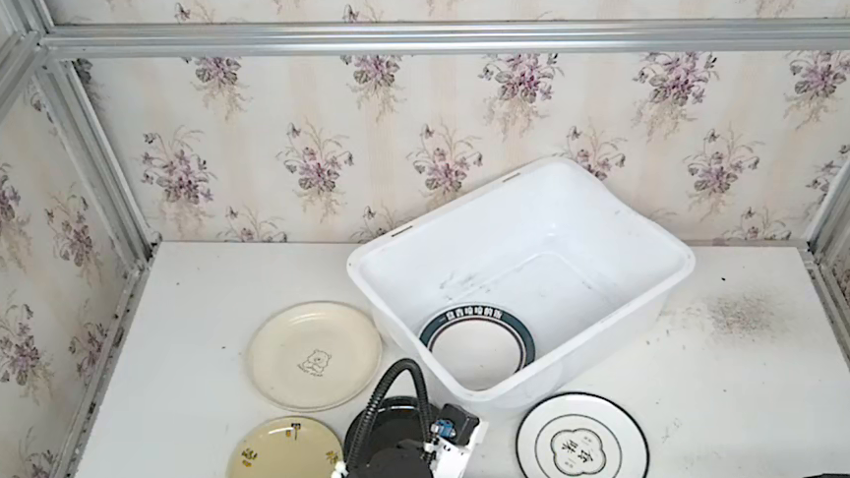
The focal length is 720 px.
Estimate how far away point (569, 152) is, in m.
1.182
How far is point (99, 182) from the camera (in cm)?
112.7
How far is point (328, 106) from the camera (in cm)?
113.4
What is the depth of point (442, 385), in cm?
88.8
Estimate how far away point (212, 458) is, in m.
0.966
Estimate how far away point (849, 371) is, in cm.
109.7
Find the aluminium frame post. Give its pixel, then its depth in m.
(145, 239), 1.241 m
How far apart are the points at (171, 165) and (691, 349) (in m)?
0.884
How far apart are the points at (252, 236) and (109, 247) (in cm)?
22.8
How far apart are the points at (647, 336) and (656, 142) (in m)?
0.320
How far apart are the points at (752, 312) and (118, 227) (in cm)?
104.6
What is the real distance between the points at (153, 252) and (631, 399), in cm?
83.6
